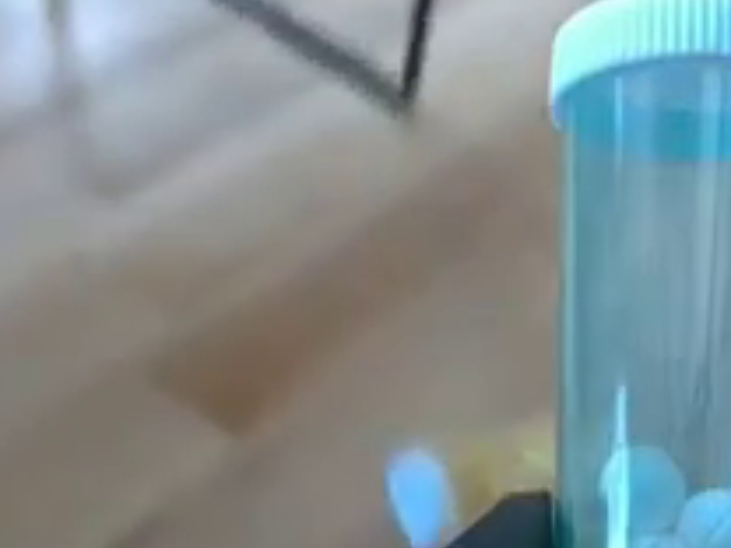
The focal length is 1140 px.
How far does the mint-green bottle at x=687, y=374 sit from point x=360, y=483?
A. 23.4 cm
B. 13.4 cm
A
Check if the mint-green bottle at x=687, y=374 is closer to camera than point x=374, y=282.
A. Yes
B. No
A
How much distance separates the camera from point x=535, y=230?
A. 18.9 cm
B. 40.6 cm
B
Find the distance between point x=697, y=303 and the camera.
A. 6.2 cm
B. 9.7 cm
B
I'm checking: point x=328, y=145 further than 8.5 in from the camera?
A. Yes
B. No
A
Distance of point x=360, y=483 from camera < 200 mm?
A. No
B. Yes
A
